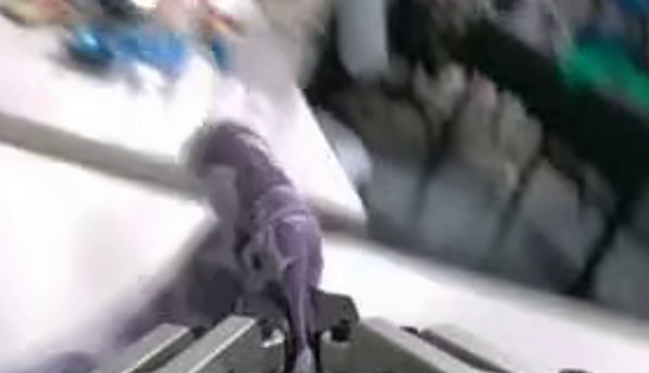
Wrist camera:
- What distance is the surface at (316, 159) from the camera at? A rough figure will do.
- ~80 centimetres
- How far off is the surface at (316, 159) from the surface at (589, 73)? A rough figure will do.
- ~206 centimetres
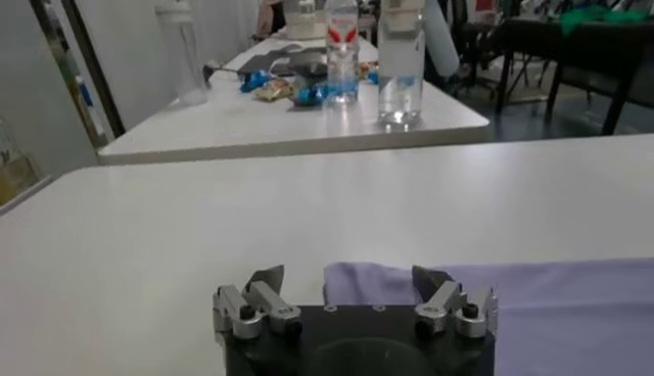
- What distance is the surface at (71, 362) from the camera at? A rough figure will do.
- ~20 centimetres
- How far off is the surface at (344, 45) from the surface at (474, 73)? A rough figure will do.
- ~343 centimetres
